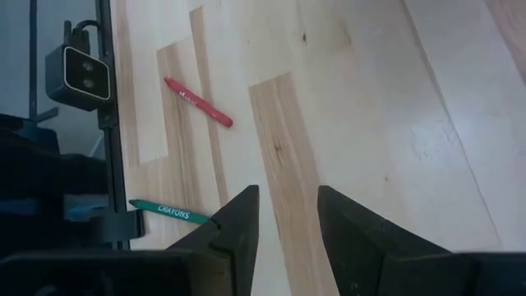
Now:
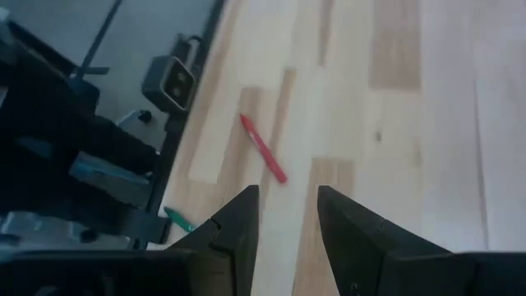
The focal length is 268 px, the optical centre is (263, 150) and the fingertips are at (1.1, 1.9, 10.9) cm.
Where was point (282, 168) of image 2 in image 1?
[224, 112]
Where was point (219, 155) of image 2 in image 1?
[161, 128]
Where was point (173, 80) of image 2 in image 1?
[79, 73]
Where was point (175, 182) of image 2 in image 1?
[130, 173]
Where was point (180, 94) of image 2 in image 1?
[93, 84]
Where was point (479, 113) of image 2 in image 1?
out of view
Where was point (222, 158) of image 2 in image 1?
[164, 129]
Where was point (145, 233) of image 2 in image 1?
[123, 233]
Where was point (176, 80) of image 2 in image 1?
[83, 71]
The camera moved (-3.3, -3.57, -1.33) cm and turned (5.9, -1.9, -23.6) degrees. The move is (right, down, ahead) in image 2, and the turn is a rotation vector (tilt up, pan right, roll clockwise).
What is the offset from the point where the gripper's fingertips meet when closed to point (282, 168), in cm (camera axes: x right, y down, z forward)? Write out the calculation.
Match in image 1: (224, 112)
Lens distortion: small
With the camera's turn undone = (224, 112) rotated by (-5.9, 1.9, 23.6) degrees = (246, 129)
Disparity in y = 129 - 168 = -39 px
Pixels from centre = 129 - 150 = -21 px
Depth = (focal length * move down - pixels from centre * move ahead) / disparity = (268 * (-3.57) - (-21) * (-1.33)) / (-39) = (-956.76 - 27.93) / (-39) = -984.69 / (-39) = 25.2 cm
Right of the camera = (x - centre x) * depth / focal length = (282 - 263) * 25.2 / 268 = 1.8 cm
Down from the camera = (y - centre y) * depth / focal length = (168 - 150) * 25.2 / 268 = 1.7 cm
Offset = (right, down, depth) - fingertips = (1.8, 1.7, 25.2) - (1.1, 1.9, 10.9) = (0.7, -0.2, 14.3) cm
Between the fingers? no
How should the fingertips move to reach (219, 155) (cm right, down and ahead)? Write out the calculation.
Match in image 1: (161, 128)
Lens distortion: small
With the camera's turn undone = (161, 128) rotated by (-5.9, 1.9, 23.6) degrees = (183, 119)
Disparity in x = 183 - 219 = -36 px
Pixels from centre = 183 - 263 = -80 px
Depth = (focal length * move right - pixels from centre * move ahead) / disparity = (268 * (-3.3) - (-80) * (-1.33)) / (-36) = (-884.4 - 106.4) / (-36) = -990.8 / (-36) = 27.5 cm
Right of the camera = (x - centre x) * depth / focal length = (219 - 263) * 27.5 / 268 = -4.5 cm
Down from the camera = (y - centre y) * depth / focal length = (155 - 150) * 27.5 / 268 = 0.5 cm
Offset = (right, down, depth) - fingertips = (-4.5, 0.5, 27.5) - (1.1, 1.9, 10.9) = (-5.6, -1.4, 16.6) cm
Between the fingers? no
